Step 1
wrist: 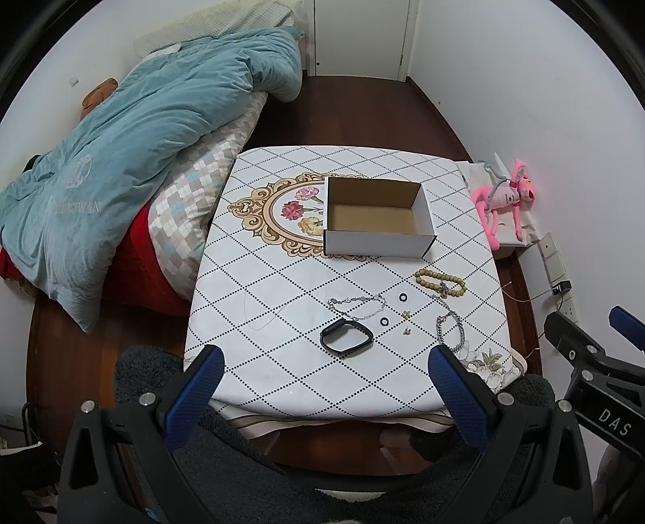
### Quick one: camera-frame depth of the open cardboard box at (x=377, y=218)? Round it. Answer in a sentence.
From where the picture was taken, the open cardboard box at (x=377, y=218) is about 45 cm away.

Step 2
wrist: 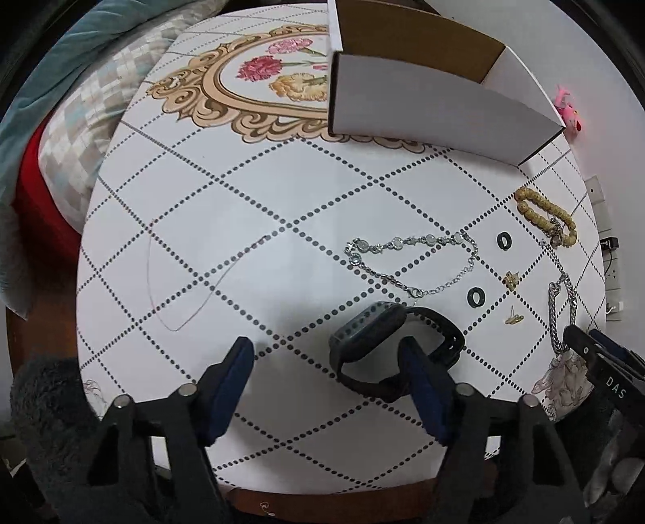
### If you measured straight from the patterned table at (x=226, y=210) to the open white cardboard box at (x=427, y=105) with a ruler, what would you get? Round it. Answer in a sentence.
The actual distance between the patterned table at (x=226, y=210) and the open white cardboard box at (x=427, y=105) is close to 14 cm.

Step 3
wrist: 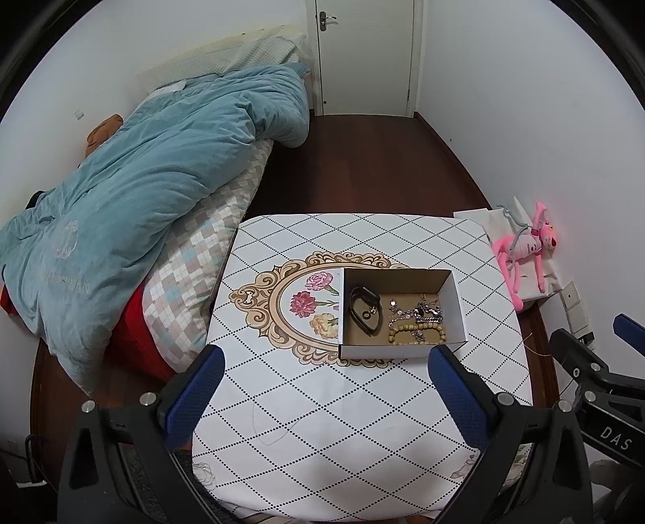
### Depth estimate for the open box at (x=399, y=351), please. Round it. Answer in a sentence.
The open box at (x=399, y=351) is at a depth of 31 cm.

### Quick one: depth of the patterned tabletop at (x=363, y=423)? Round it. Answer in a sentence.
Along the camera's viewing axis, the patterned tabletop at (x=363, y=423) is 30 cm out.

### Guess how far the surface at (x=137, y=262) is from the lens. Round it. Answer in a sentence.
Looking through the camera, the surface at (x=137, y=262) is about 36 cm away.

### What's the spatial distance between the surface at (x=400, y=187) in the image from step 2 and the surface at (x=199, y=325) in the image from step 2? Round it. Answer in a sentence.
The 3D distance between the surface at (x=400, y=187) in the image from step 2 and the surface at (x=199, y=325) in the image from step 2 comes to 15 cm.

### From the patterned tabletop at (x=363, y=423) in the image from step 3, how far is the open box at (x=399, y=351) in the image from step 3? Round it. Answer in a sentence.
The real-world distance between the patterned tabletop at (x=363, y=423) in the image from step 3 and the open box at (x=399, y=351) in the image from step 3 is approximately 12 cm.

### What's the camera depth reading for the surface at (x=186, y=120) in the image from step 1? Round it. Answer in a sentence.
In camera coordinates, the surface at (x=186, y=120) in the image from step 1 has a depth of 41 cm.

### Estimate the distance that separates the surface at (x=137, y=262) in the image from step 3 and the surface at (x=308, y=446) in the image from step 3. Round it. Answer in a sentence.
Between the surface at (x=137, y=262) in the image from step 3 and the surface at (x=308, y=446) in the image from step 3, the distance is 42 cm.

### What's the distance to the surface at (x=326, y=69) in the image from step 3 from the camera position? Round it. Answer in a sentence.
The range from the camera to the surface at (x=326, y=69) in the image from step 3 is 155 cm.

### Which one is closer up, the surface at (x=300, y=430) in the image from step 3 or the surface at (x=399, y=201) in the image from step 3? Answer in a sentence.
Of the surface at (x=300, y=430) in the image from step 3 and the surface at (x=399, y=201) in the image from step 3, nearest the camera position is the surface at (x=300, y=430) in the image from step 3.

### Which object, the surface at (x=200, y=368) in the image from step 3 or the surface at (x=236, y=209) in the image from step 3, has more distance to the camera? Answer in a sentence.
As for the surface at (x=200, y=368) in the image from step 3 and the surface at (x=236, y=209) in the image from step 3, the farther away is the surface at (x=236, y=209) in the image from step 3.

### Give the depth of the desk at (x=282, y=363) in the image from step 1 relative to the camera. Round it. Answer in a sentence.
Along the camera's viewing axis, the desk at (x=282, y=363) in the image from step 1 is 34 cm out.

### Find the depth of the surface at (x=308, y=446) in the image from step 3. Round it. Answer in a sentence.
The depth of the surface at (x=308, y=446) in the image from step 3 is 28 cm.

